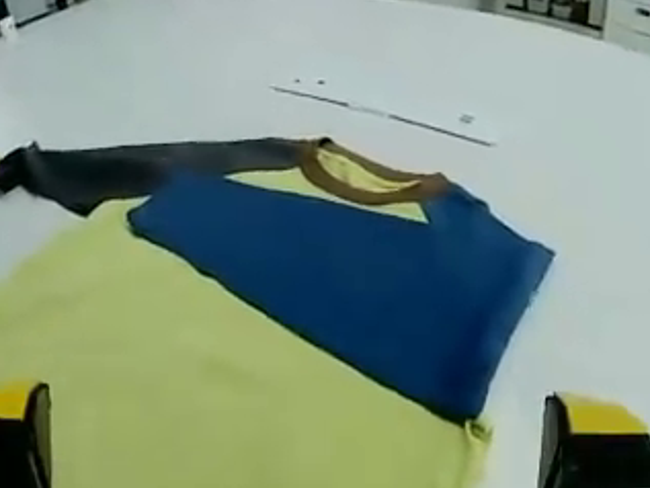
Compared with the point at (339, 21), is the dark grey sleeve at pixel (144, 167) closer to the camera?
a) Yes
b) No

a

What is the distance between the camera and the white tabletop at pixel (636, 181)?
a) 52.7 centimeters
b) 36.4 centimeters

b

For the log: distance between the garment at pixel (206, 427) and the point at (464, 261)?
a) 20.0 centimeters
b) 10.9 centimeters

a

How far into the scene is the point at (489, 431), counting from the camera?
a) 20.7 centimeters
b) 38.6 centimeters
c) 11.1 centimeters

a

